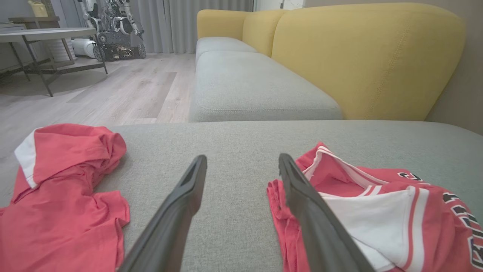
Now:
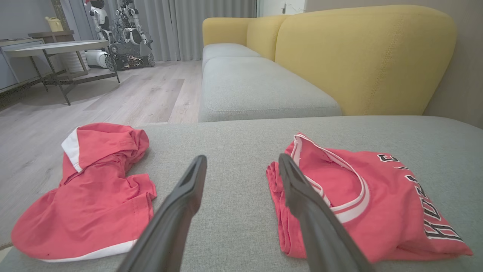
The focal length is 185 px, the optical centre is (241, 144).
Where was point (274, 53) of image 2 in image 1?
[271, 49]
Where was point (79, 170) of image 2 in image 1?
[33, 185]
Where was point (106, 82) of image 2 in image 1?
[93, 73]
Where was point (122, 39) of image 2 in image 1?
[112, 28]
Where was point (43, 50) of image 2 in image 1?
[23, 36]
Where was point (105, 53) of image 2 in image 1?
[93, 42]
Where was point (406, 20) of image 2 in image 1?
[417, 19]
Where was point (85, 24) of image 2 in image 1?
[72, 10]
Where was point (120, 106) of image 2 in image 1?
[107, 99]
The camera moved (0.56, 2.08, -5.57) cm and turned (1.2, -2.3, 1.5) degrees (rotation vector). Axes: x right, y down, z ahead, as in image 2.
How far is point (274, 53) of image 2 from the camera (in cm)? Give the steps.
Match in image 1: (271, 49)
Lens distortion: small
Corrected for the turn = (271, 49) rotated by (-1.2, 2.3, -1.5) degrees = (276, 52)
Parallax in x = 276 - 274 = 2 px, too small to triangulate
Depth by eye ≈ 160.1 cm
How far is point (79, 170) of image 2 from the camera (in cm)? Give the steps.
Match in image 1: (33, 185)
Lens distortion: too large to triangulate
Depth by eye ≈ 27.0 cm
